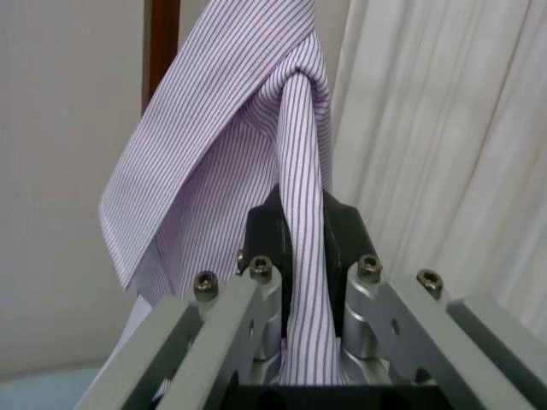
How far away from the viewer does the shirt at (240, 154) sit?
14.8 cm.
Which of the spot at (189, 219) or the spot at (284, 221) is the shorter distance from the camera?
The spot at (284, 221).
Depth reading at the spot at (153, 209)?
14.6 cm.
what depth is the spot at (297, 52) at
12.4 cm.
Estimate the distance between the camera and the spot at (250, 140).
14.6 cm.
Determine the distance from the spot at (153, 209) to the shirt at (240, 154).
5.1 cm.
